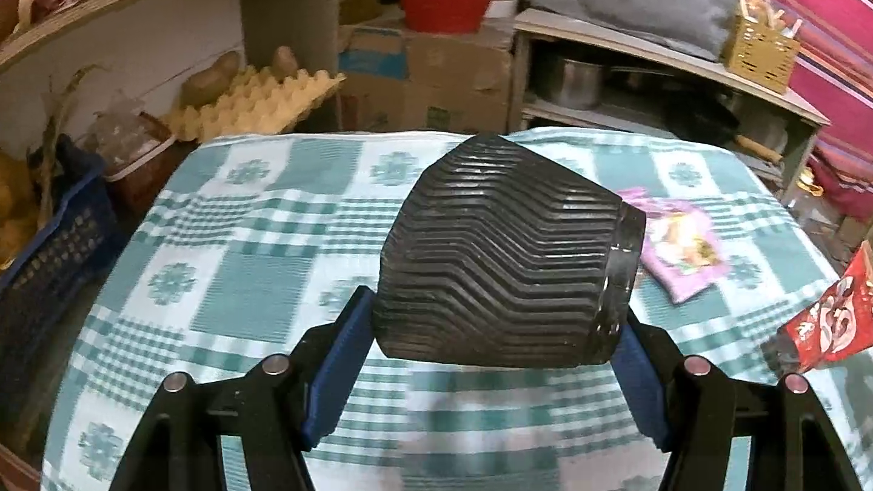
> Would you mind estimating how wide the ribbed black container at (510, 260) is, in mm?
about 73 mm
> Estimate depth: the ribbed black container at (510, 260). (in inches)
about 3.9 in
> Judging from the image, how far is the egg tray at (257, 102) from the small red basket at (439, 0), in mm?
about 387 mm
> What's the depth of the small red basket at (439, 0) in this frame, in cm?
about 64.7 cm
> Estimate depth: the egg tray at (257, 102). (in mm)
about 560 mm
